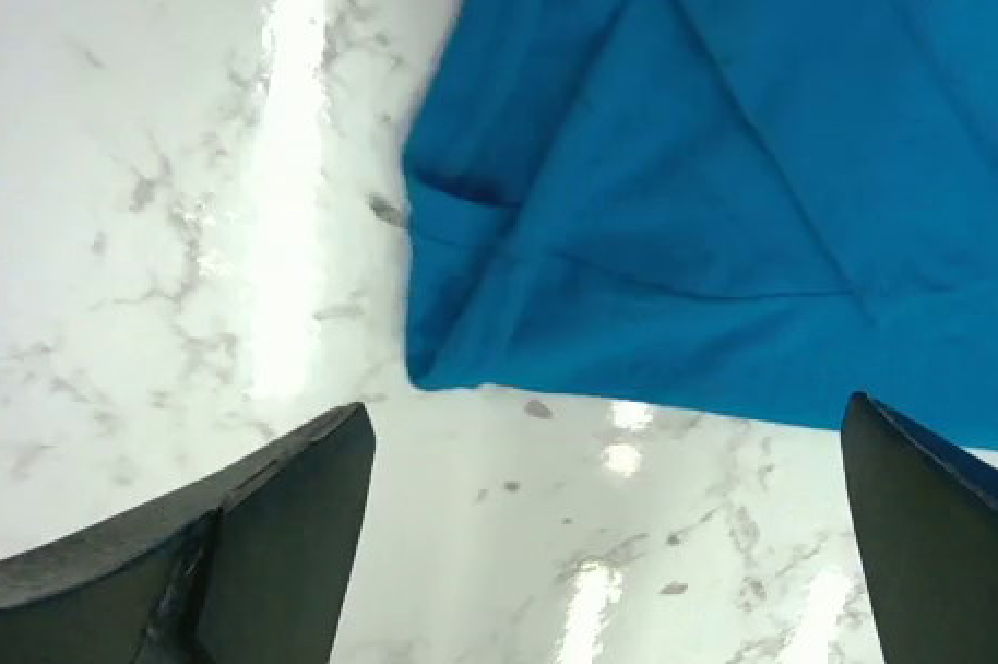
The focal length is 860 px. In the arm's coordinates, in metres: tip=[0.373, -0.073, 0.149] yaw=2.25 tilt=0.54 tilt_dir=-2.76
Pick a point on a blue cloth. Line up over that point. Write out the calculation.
Blue cloth: pixel (894, 95)
Going straight down, the gripper lands at: (537, 232)
Offset right in the image ~ 0.117 m
Offset up in the image ~ 0.039 m
Image right, in the arm's axes = (cos(yaw), sin(yaw)) = (cos(2.25), sin(2.25)) = (-0.628, 0.778)
Image up, in the arm's axes = (-sin(yaw), cos(yaw)) = (-0.778, -0.628)
Move = offset right * image right + offset up * image up = 0.117 * (-0.628, 0.778) + 0.039 * (-0.778, -0.628) = (-0.104, 0.067) m
Target = tip + move = (0.373, -0.073) + (-0.104, 0.067) = (0.269, -0.006) m
Length of the move = sqrt((-0.104)**2 + 0.067**2) = 0.124 m
Already lined up (within 0.02 m)? 0.124 >= 0.02, so no
